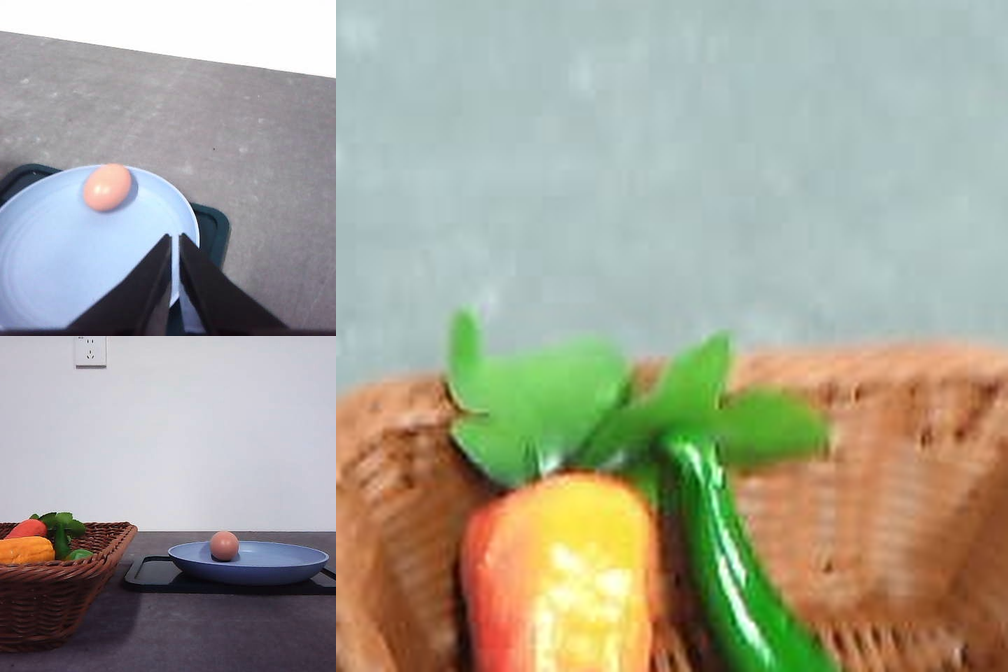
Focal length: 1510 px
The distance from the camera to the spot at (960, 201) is 53 centimeters.
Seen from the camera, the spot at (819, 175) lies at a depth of 53 centimeters.
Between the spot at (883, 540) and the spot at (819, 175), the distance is 19 centimeters.
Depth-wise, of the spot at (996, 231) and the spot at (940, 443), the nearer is the spot at (940, 443).
